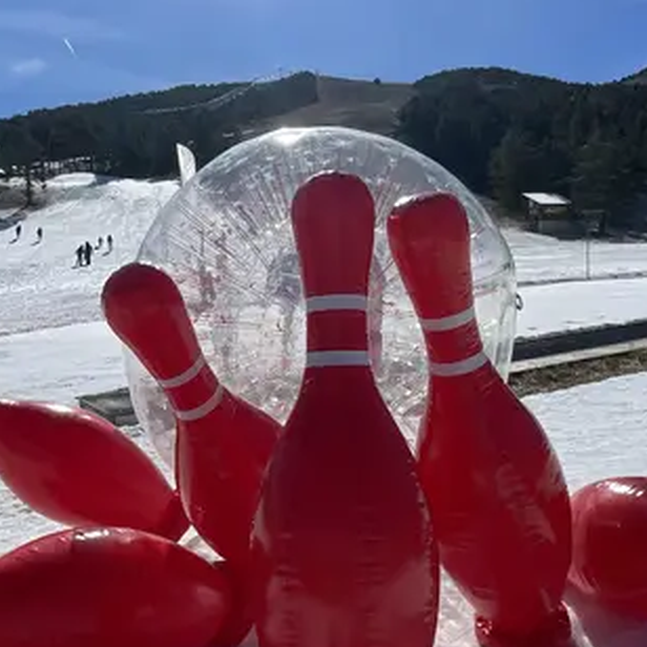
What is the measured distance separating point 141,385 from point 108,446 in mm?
261

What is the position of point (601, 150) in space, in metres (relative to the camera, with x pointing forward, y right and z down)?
(47.38, 14.97, -9.35)

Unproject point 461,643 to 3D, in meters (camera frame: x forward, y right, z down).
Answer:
(2.78, 0.43, 1.00)

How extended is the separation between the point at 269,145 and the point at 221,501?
4.32ft

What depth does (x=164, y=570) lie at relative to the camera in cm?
235

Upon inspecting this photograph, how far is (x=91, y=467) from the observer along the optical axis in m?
3.01

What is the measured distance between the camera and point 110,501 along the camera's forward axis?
3028 millimetres

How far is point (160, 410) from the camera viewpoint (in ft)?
10.4

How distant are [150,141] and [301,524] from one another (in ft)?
228

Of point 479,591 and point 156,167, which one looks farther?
point 156,167

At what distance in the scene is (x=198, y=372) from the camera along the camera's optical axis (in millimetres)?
2675

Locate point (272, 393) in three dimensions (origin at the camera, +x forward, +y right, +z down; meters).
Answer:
(3.09, -0.18, 0.24)

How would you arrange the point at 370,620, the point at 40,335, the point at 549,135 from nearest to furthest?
the point at 370,620 < the point at 40,335 < the point at 549,135

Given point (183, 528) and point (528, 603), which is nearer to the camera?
point (528, 603)

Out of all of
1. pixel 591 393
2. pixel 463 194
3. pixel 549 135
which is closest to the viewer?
pixel 463 194

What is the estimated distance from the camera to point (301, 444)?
2.02 m

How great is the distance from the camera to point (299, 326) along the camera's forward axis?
304 cm

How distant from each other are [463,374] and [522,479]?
33cm

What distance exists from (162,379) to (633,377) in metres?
5.54

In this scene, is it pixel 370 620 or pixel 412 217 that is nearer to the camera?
pixel 370 620

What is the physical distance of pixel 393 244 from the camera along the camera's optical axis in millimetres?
2370

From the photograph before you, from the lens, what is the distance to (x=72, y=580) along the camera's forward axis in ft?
7.25

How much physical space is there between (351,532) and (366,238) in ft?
2.27
